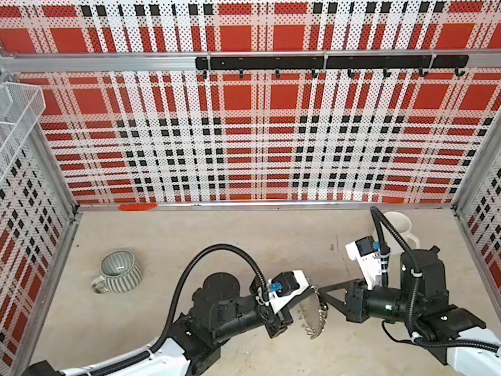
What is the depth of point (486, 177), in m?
1.150
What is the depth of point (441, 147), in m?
1.134
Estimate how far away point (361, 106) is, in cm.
104.8
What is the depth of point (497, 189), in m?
1.110
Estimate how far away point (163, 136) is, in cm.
111.8
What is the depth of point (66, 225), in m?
1.276
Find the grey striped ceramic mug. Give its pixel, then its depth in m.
(120, 269), 1.090 m
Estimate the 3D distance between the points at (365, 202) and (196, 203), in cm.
53.3
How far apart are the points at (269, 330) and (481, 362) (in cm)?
32.4
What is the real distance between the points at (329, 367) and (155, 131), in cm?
74.5
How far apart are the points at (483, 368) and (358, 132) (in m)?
0.742
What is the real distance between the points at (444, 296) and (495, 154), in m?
0.648
